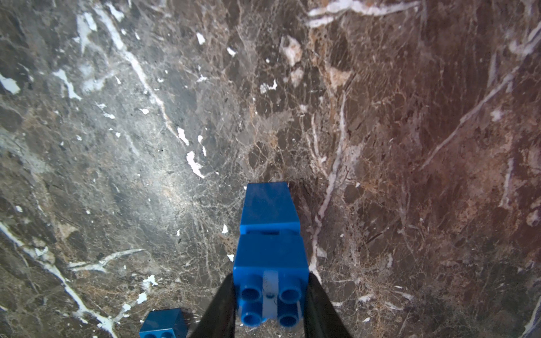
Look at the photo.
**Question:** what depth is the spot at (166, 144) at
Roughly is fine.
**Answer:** around 14 centimeters

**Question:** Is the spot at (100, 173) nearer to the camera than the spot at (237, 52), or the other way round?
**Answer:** the spot at (237, 52)

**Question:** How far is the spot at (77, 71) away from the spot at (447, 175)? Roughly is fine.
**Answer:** around 28 centimeters

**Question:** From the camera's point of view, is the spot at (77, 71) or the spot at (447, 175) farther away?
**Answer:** the spot at (447, 175)

